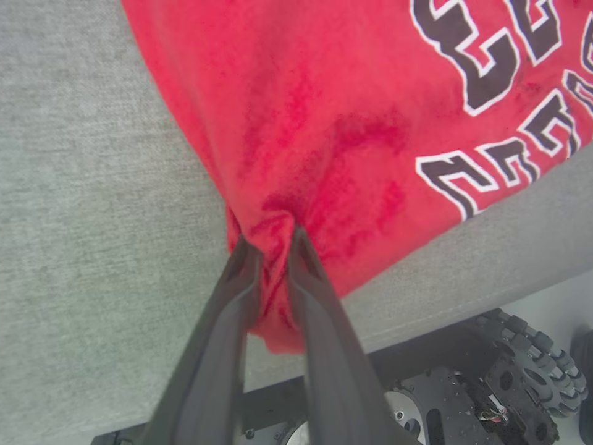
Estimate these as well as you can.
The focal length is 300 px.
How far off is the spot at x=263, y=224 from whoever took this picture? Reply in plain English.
The distance between the lens and the spot at x=263, y=224 is 97 mm.
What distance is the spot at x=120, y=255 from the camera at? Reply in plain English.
The distance from the camera to the spot at x=120, y=255 is 105 mm.
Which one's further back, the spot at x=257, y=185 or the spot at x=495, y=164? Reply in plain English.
Of the spot at x=257, y=185 and the spot at x=495, y=164, the camera is farther from the spot at x=495, y=164.
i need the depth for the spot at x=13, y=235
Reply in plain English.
From the look of it, the spot at x=13, y=235 is 94 mm from the camera.
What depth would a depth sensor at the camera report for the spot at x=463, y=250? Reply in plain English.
The spot at x=463, y=250 appears at a camera distance of 155 mm.
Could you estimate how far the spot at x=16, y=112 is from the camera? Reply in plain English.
In camera coordinates, the spot at x=16, y=112 has a depth of 91 mm.
